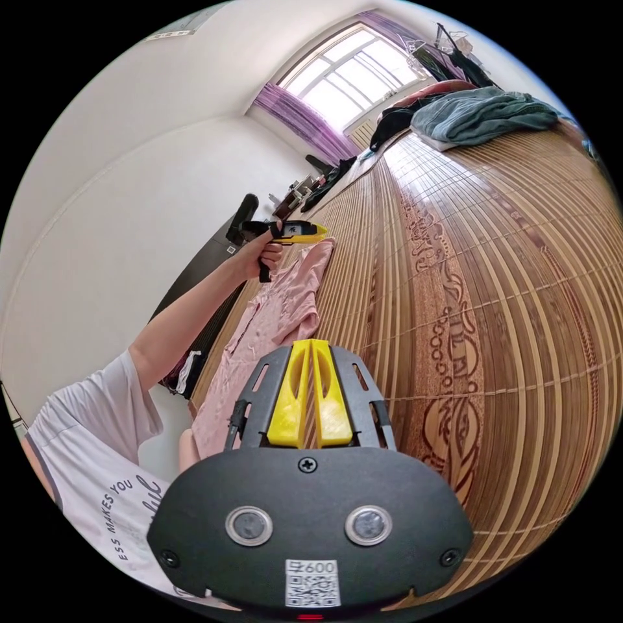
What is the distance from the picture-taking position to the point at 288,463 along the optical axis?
4.2 cm

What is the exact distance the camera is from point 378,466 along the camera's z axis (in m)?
0.040

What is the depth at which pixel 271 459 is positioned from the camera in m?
0.042

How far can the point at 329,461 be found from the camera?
42 mm

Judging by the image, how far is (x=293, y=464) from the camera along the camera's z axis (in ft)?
0.136

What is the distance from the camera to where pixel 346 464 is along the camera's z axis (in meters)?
0.041

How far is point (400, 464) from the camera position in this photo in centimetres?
3.9

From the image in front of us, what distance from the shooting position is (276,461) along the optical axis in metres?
0.042

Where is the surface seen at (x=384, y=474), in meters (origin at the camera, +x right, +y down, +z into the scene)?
(0.020, 0.042, 0.037)

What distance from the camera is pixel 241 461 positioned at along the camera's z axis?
0.134ft
